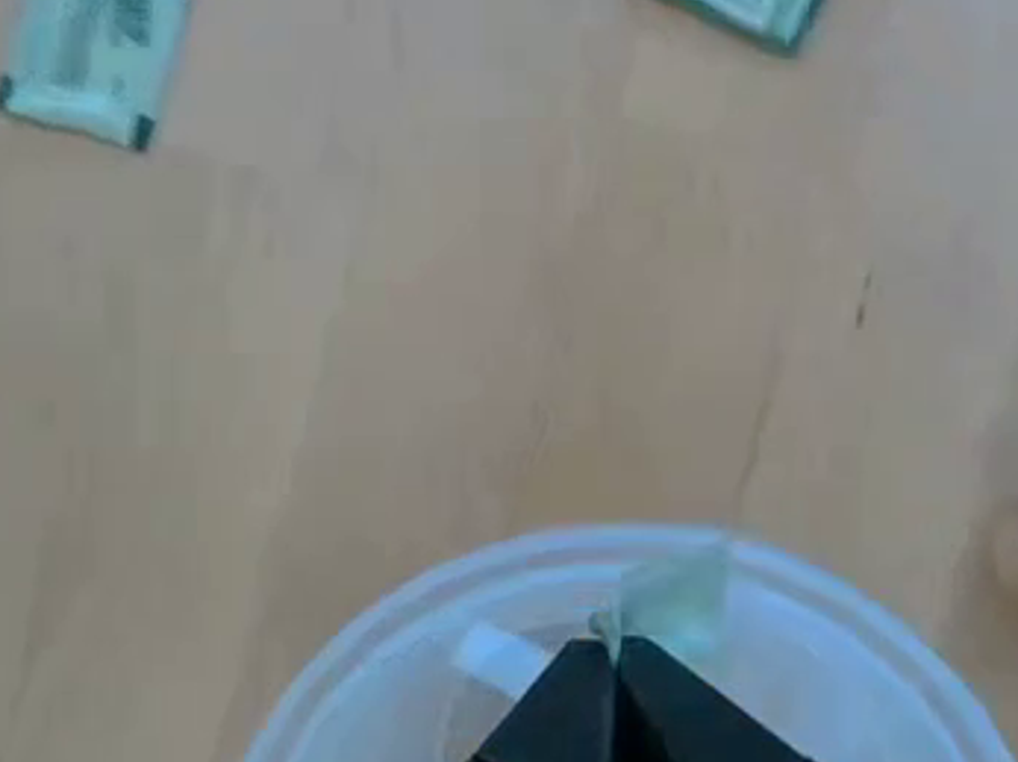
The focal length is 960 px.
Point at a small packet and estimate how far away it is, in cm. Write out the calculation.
Pixel: (98, 39)
Edges: (20, 24), (171, 66)
Size in the image = √((171 - 20)² + (66 - 24)²) = 157 px
True size ≈ 3.3 cm
Distance = focal length × true size / size in the image = 960 × 3.3 / 157 = 20.2 cm
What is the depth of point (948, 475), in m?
0.197
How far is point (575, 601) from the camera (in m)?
0.196
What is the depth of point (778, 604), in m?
0.196
